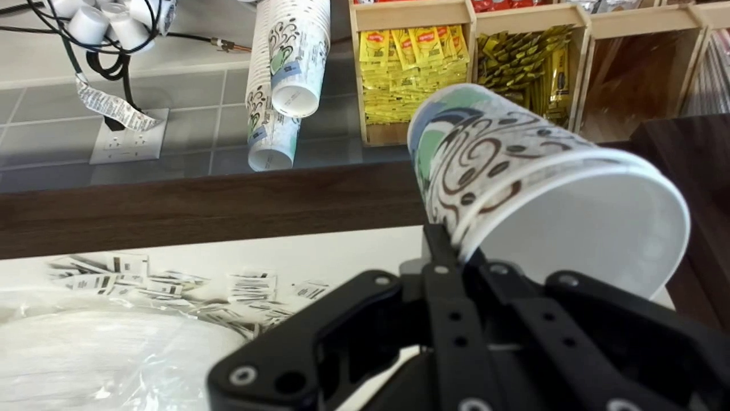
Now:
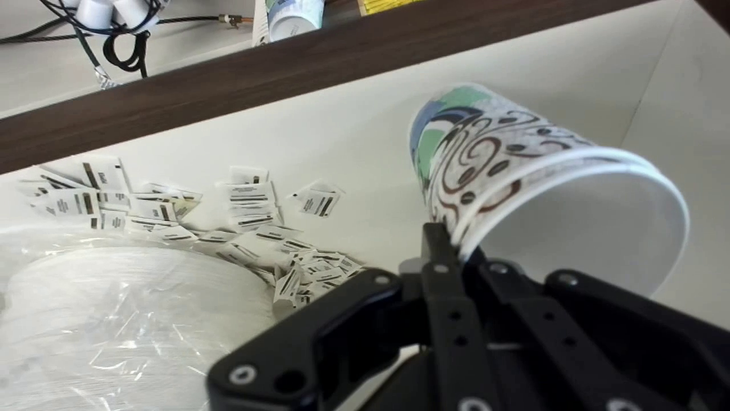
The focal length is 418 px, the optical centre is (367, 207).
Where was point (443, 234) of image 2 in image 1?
on the gripper
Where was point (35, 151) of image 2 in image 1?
[66, 237]
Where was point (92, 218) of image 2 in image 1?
[103, 289]
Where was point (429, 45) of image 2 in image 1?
hidden
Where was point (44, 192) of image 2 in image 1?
[70, 275]
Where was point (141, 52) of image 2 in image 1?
[124, 60]
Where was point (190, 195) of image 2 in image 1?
[200, 280]
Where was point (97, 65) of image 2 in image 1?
[79, 71]
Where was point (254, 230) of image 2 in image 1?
[248, 303]
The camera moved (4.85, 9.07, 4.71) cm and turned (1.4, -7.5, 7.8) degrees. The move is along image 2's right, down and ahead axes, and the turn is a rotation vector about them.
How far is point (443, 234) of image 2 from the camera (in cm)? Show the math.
Match in image 1: it moves with the camera, so can't triangulate
Depth ≈ 15.6 cm
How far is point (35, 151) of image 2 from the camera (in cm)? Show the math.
Match in image 1: (66, 237)
Lens distortion: small
Corrected for the turn = (66, 237) rotated by (-1.4, 7.5, -7.8) degrees = (148, 279)
Parallax in y = 279 - 151 = 128 px
Pixels from centre = 279 - 207 = 72 px
Depth = (focal length × move down - pixels from centre × move ahead) / parallax = (418 × 9.07 - 72 × 4.71) / 128 = (3791.26 - 339.12) / 128 = 3452.14 / 128 = 27.0 cm
